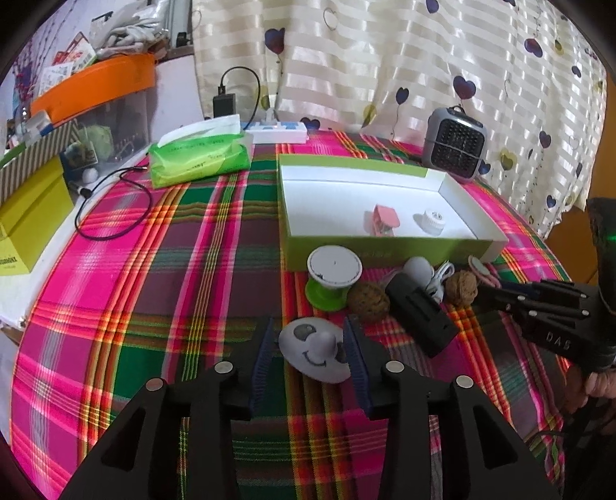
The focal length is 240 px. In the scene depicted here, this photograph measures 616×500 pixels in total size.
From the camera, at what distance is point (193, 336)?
0.14 meters

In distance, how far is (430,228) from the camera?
0.23 meters

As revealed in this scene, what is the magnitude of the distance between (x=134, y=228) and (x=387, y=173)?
309 mm

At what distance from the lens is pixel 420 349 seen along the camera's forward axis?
142mm

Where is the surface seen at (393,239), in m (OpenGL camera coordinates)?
(0.063, 0.016, -0.165)

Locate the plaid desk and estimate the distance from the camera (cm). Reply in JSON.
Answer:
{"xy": [154, 292], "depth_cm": 15.2}

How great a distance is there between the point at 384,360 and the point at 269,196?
0.21 m

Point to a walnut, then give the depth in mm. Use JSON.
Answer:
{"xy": [368, 302], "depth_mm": 141}

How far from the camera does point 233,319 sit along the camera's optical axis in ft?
0.48

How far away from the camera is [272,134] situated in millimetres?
376

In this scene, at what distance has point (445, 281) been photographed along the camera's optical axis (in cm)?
18.0

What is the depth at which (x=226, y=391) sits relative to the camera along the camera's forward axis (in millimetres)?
66

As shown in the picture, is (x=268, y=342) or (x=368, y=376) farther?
(x=268, y=342)

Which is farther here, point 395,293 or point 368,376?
point 395,293

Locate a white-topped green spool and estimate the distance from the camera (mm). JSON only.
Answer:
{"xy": [333, 279], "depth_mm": 138}

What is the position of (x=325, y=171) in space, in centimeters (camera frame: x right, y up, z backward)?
(2.2, 10.9, -27.4)

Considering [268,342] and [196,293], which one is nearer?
[268,342]

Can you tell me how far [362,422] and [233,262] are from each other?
0.15 m

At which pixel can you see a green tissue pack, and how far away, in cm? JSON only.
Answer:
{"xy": [198, 160], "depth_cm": 25.5}

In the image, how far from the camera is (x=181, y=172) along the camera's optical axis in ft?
0.81

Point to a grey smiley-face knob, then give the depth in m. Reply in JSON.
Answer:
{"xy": [314, 356], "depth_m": 0.114}

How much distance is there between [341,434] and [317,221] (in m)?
0.18
